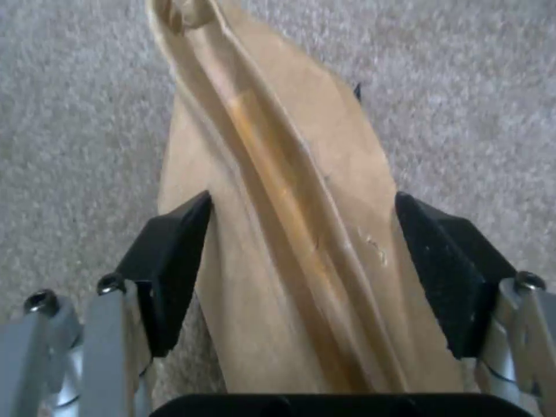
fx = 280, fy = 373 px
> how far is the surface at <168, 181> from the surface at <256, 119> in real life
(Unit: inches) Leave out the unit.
2.0
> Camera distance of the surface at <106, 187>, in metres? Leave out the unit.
0.147
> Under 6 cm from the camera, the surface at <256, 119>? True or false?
False.
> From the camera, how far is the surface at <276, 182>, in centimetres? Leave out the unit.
13.3
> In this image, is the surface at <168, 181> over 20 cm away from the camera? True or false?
False.
